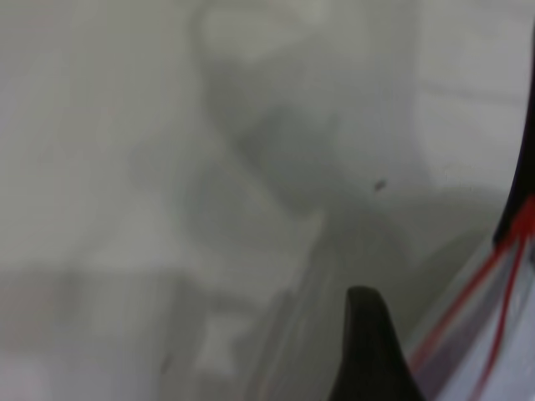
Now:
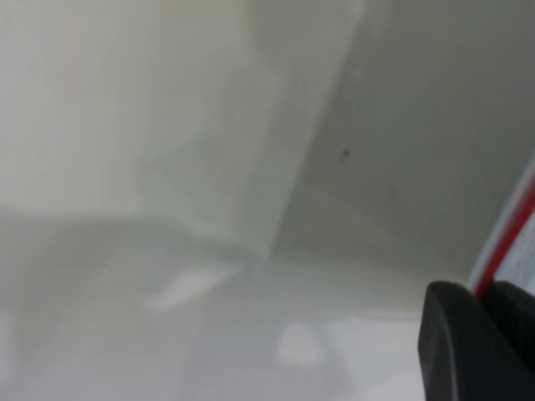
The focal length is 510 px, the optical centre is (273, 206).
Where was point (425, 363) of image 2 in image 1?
on the gripper
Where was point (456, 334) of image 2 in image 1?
on the gripper
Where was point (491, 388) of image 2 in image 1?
on the gripper
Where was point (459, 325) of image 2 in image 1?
on the gripper
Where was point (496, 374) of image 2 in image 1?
on the gripper
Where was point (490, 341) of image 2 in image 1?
on the gripper
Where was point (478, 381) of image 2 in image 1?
on the gripper
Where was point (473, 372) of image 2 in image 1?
on the gripper
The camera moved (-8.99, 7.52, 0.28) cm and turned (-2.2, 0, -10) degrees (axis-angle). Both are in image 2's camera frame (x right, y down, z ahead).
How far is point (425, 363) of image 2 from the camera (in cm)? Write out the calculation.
Same point in image 1: it moves with the camera, so can't triangulate
Estimated depth: about 12.4 cm
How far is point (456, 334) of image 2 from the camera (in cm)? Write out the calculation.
Same point in image 1: it moves with the camera, so can't triangulate
Estimated depth: about 10.1 cm
